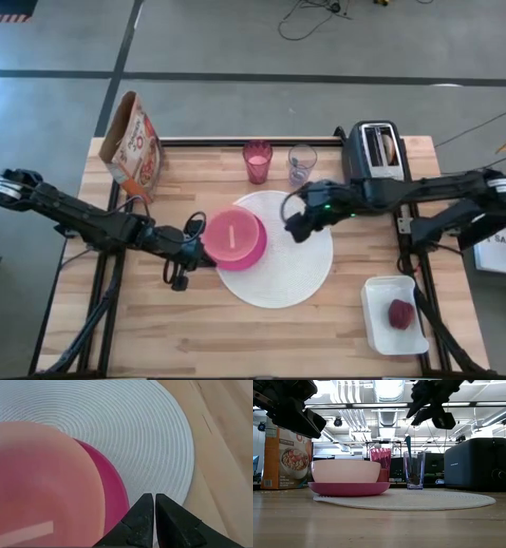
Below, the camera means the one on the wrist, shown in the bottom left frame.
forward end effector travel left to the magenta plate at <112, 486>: 11.0 cm.
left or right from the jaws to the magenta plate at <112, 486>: Left.
